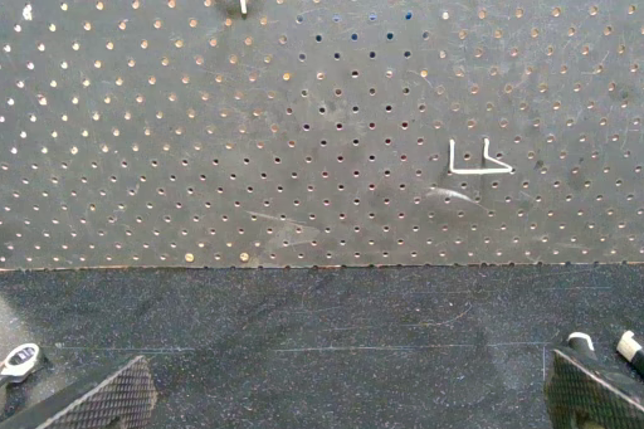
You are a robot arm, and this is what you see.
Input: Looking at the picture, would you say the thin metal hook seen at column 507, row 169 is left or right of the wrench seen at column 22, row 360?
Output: right
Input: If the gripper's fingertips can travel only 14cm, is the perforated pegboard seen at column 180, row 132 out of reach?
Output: yes
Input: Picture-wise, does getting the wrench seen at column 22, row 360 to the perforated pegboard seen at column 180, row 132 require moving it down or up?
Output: up
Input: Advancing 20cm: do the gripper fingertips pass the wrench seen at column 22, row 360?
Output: yes
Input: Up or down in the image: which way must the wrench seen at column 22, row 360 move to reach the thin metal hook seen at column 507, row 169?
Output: up
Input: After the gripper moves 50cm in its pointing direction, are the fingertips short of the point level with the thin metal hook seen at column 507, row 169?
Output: no
